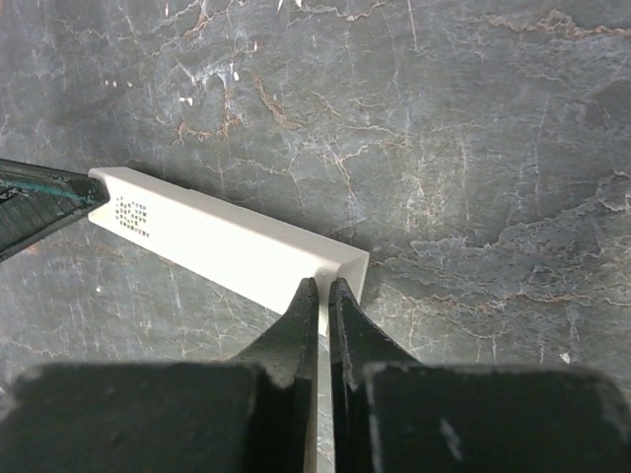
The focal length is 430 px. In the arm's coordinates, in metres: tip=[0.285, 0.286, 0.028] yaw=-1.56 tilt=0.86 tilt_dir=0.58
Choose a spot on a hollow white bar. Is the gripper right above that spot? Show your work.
Hollow white bar: pixel (230, 241)
Going straight down, the gripper lands at: (357, 270)
Offset right in the image ≈ -0.042 m
Offset up in the image ≈ 0.012 m
Image right, in the arm's axes = (cos(yaw), sin(yaw)) = (cos(-1.56), sin(-1.56)) = (0.011, -1.000)
Image up, in the arm's axes = (-sin(yaw), cos(yaw)) = (1.000, 0.011)
Move = offset right × image right + offset up × image up = -0.042 × (0.011, -1.000) + 0.012 × (1.000, 0.011) = (0.012, 0.042) m
New position = tip + move = (0.285, 0.286) + (0.012, 0.042) = (0.297, 0.328) m
Distance to move = √(0.012² + 0.042²) = 0.044 m
Lined up (within 0.02 m)? 0.044 ≥ 0.02, so no
